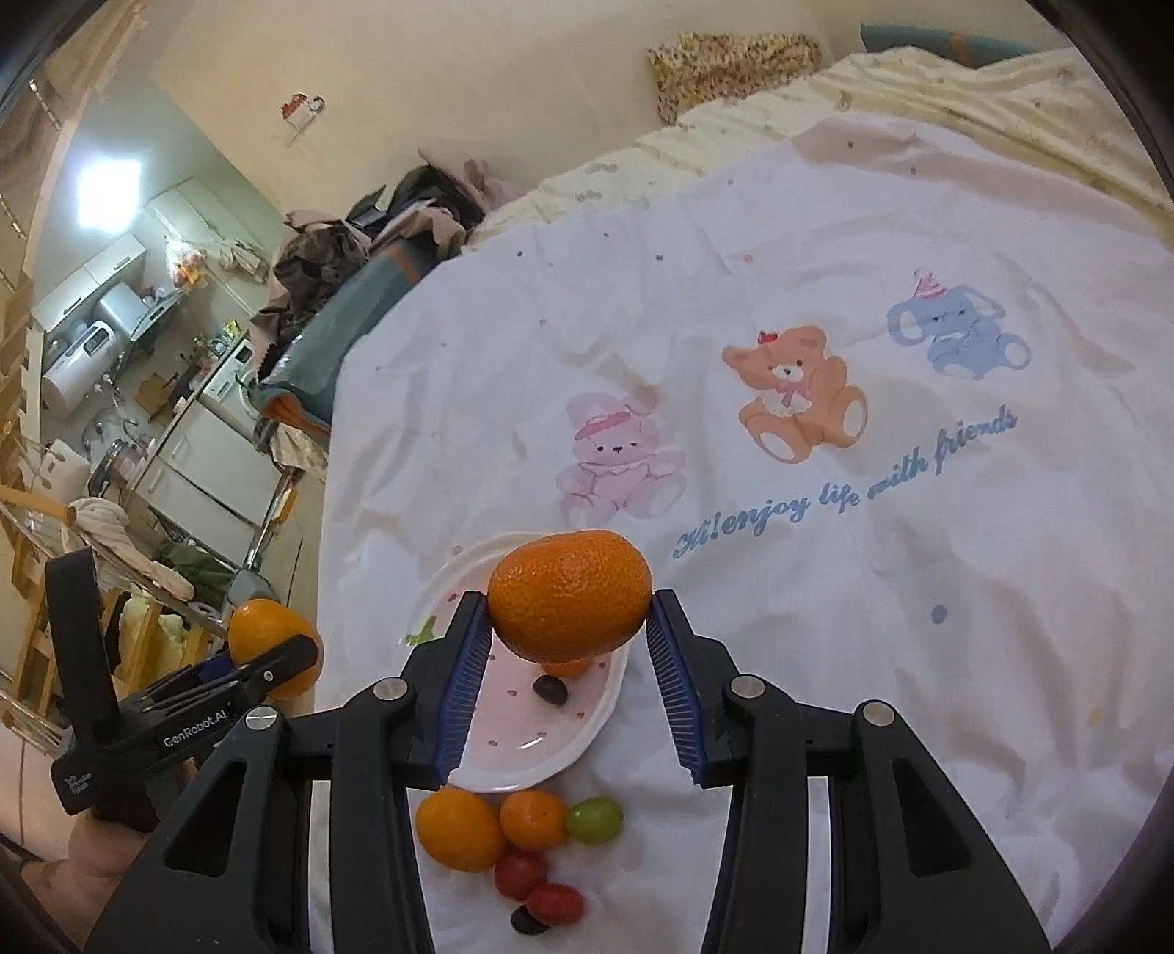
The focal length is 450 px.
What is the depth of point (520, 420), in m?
0.458
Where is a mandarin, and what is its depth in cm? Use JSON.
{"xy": [570, 594], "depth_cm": 10.7}
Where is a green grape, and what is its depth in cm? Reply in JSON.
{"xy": [595, 820], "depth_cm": 20.5}
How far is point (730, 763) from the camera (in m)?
0.061
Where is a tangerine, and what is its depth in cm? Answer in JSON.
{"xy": [534, 817], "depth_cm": 21.2}
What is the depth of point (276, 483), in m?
2.371
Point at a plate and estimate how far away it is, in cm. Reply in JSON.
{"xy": [515, 765], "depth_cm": 25.7}
